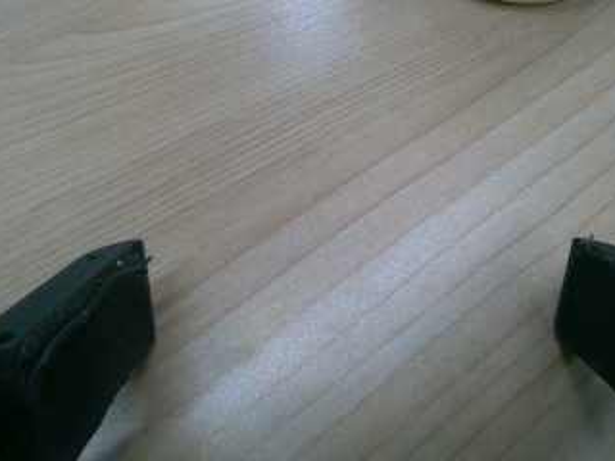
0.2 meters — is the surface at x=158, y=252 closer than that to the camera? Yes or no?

yes

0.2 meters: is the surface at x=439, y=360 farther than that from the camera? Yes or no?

no

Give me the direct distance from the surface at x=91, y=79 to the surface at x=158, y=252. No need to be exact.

Approximately 0.07 meters.

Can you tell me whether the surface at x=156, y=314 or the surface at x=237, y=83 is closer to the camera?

The surface at x=156, y=314 sits closer.

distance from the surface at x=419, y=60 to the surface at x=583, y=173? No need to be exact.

Estimated: 0.06 meters.

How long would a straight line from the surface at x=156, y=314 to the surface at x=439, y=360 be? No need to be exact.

The distance is about 0.07 meters.

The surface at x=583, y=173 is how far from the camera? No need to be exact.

Close to 0.12 meters.

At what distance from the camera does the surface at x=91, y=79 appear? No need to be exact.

Maybe 0.13 meters.

